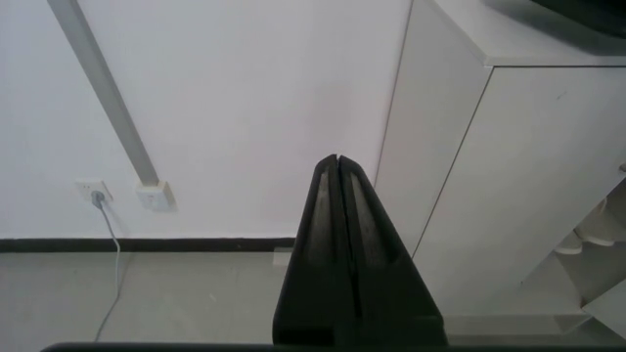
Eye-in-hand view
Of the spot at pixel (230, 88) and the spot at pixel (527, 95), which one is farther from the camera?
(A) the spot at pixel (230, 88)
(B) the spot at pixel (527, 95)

A

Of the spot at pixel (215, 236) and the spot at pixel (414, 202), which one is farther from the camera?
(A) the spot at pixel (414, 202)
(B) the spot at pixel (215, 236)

B

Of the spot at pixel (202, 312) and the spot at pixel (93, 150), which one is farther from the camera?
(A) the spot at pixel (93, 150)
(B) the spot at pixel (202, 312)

B

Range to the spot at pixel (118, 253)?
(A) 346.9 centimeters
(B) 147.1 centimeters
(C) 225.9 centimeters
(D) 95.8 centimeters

D

